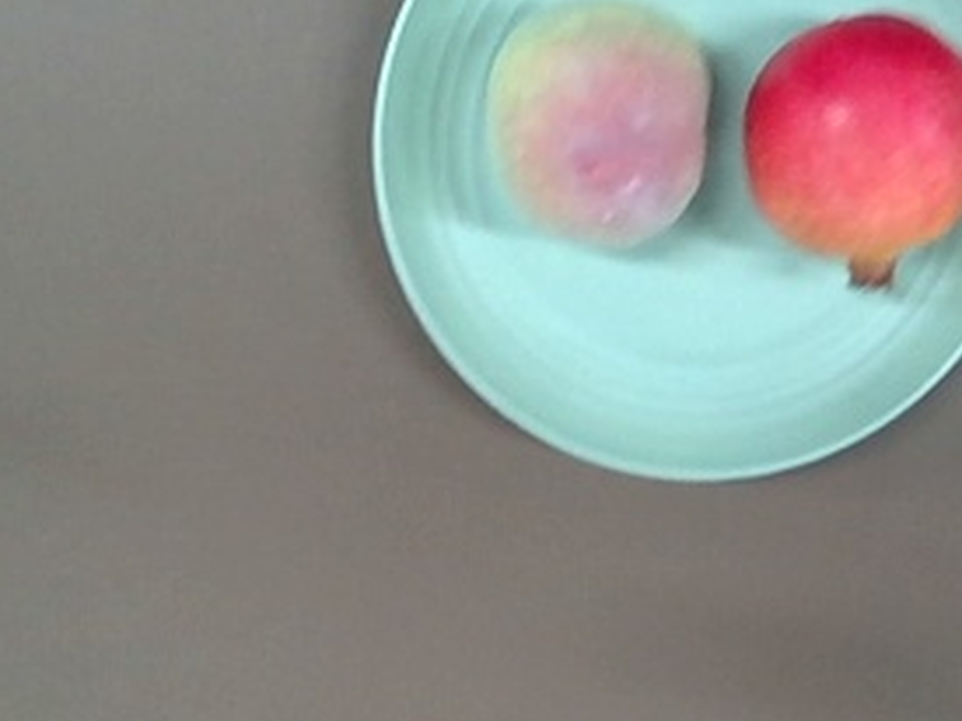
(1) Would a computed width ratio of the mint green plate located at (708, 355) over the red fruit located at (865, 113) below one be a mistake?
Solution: yes
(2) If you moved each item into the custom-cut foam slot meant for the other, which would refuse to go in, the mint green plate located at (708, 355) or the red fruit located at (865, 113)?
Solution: the mint green plate
